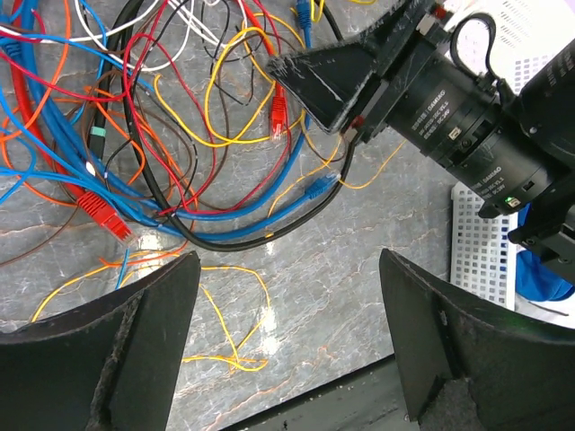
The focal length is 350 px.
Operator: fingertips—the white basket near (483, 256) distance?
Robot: ~42.9 centimetres
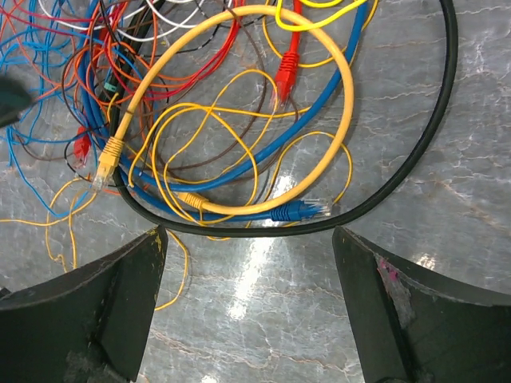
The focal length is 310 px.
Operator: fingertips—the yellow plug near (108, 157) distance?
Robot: ~16.3 centimetres
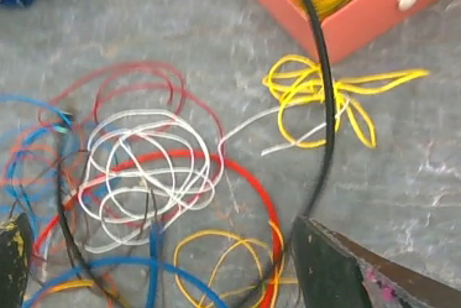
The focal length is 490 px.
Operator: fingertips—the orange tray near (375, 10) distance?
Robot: ~38.4 centimetres
